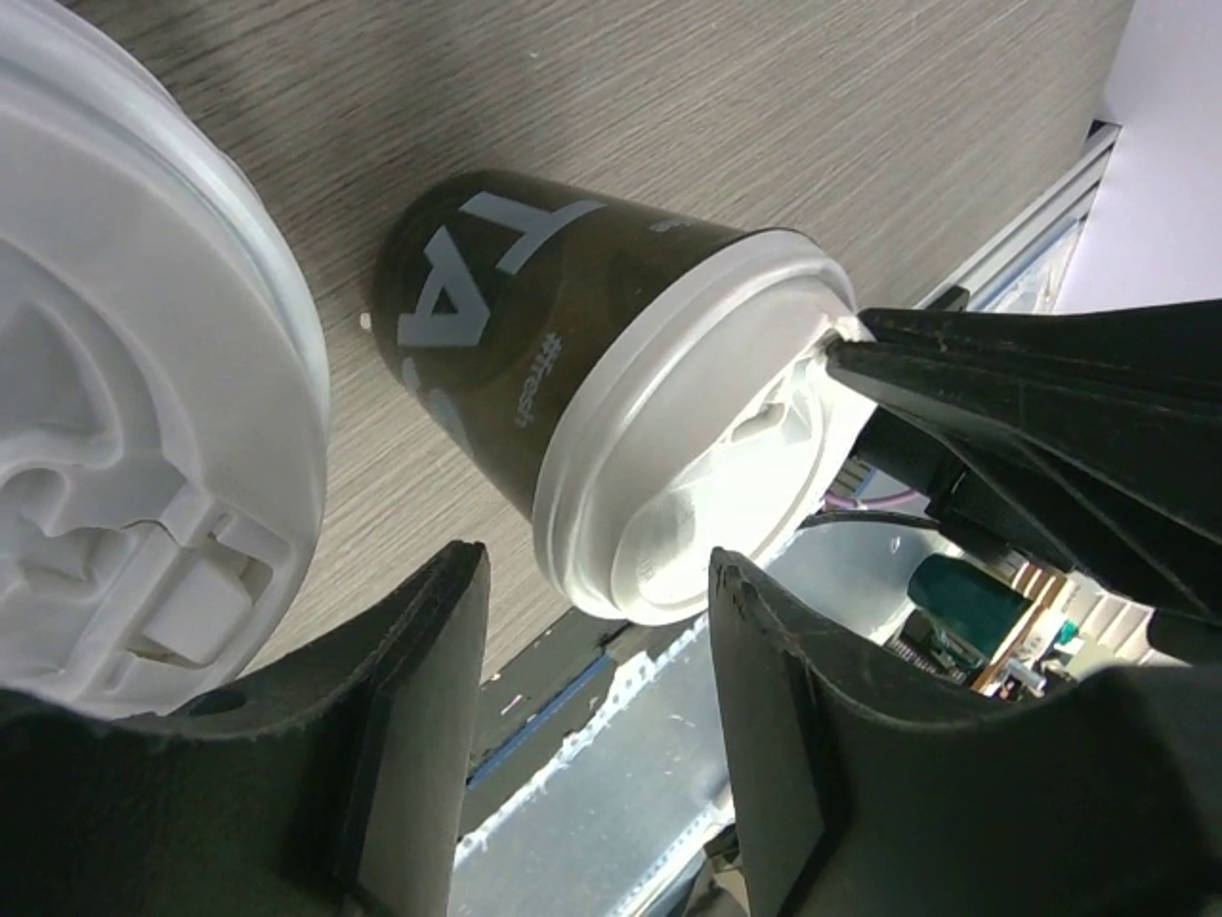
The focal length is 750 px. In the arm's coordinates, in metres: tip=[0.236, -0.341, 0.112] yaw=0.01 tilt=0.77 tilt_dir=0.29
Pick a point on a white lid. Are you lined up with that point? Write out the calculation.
White lid: pixel (707, 434)
Spot straight below the gripper: (595, 554)
Offset right in the image ≈ 0.008 m
Offset up in the image ≈ 0.036 m
Image right, in the arm's axes = (cos(yaw), sin(yaw)) = (cos(0.01), sin(0.01)) = (1.000, 0.010)
Image up, in the arm's axes = (-sin(yaw), cos(yaw)) = (-0.010, 1.000)
Move = offset right × image right + offset up × image up = 0.008 × (1.000, 0.010) + 0.036 × (-0.010, 1.000) = (0.008, 0.036) m
Target = tip + move = (0.236, -0.341) + (0.008, 0.036) = (0.244, -0.305) m
Distance to move = √(0.008² + 0.036²) = 0.037 m
Lined up (within 0.02 m)? 0.037 ≥ 0.02, so no
